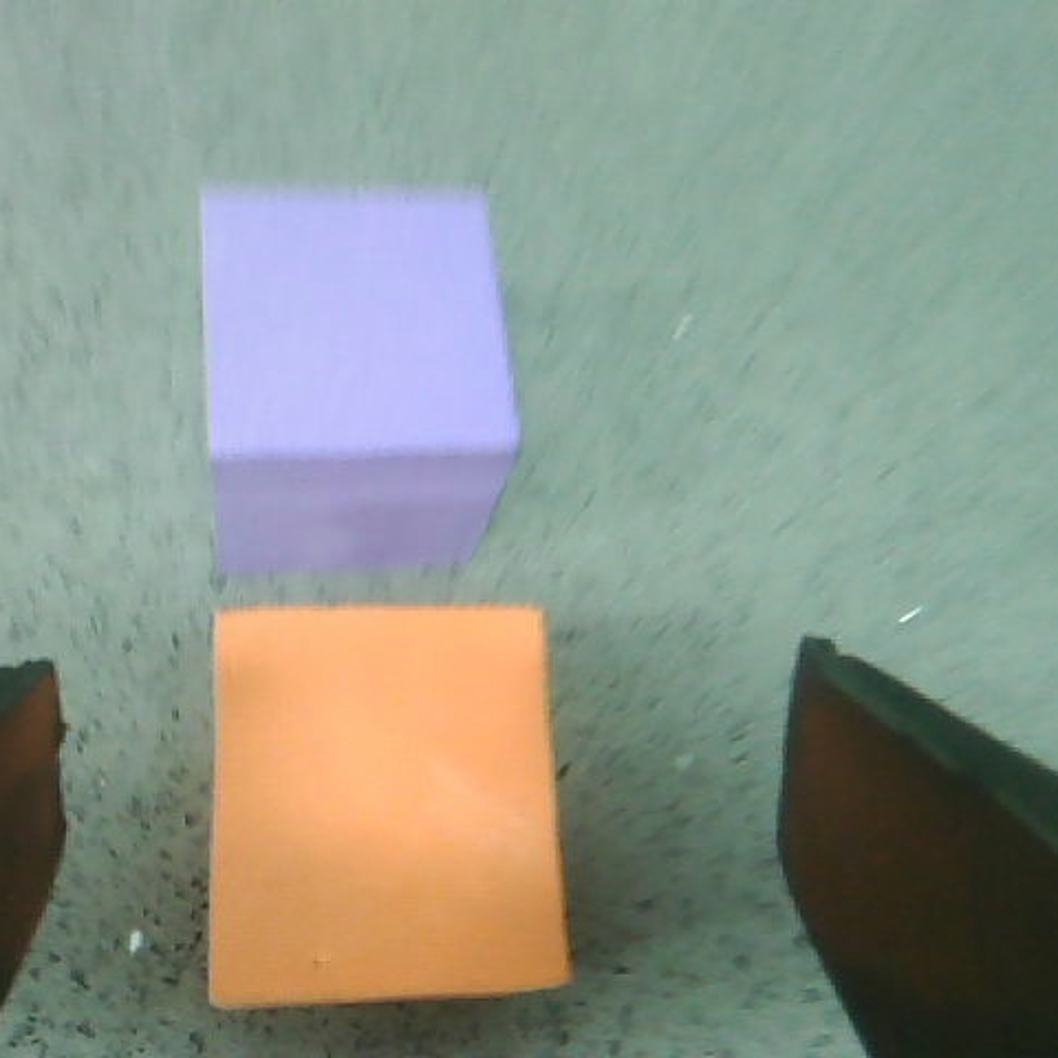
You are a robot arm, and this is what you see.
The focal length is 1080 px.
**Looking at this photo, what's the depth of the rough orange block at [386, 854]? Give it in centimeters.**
17.5 centimeters

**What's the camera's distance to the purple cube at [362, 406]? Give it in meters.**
0.211 meters

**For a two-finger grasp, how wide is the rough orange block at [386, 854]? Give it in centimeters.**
5.6 centimeters

